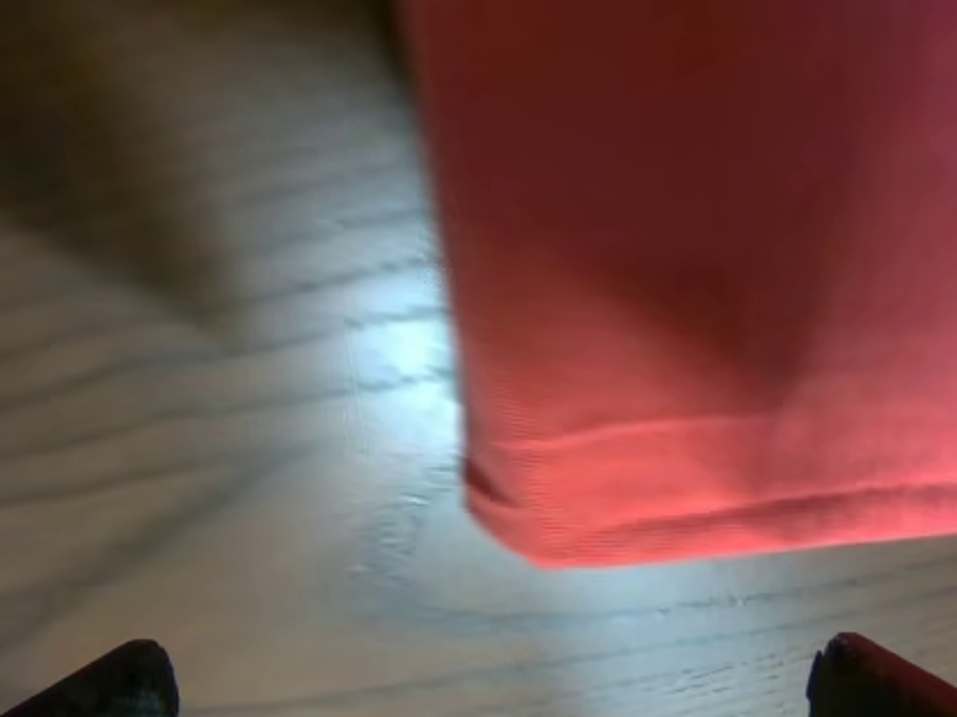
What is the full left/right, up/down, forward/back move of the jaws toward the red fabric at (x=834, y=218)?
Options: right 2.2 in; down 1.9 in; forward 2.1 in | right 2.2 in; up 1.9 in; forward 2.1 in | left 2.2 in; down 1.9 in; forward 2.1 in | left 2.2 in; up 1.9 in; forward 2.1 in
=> right 2.2 in; up 1.9 in; forward 2.1 in
